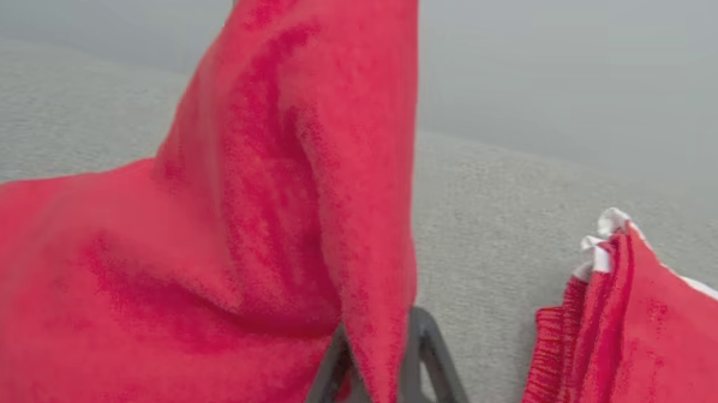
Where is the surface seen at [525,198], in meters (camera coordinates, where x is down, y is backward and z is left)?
(-0.002, -0.363, -0.101)

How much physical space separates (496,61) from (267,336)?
0.53m

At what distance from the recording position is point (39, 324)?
0.16 m

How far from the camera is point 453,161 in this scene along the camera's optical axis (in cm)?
38.8

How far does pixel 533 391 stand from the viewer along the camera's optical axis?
227 mm

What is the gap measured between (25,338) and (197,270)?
0.06 metres

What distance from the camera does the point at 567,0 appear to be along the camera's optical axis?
576 mm

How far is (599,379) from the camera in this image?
0.651ft

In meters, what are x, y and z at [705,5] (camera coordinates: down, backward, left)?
(-0.180, -0.556, -0.318)

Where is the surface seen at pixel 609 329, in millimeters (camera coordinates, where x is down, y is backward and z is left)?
(47, -214, -93)

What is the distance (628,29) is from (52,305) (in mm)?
572

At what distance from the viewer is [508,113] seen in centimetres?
64.9

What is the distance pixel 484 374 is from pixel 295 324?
133 millimetres

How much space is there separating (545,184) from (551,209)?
31mm

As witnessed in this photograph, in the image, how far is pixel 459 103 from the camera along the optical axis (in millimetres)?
652

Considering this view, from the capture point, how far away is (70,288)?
162mm

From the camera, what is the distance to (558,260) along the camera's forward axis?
314 millimetres
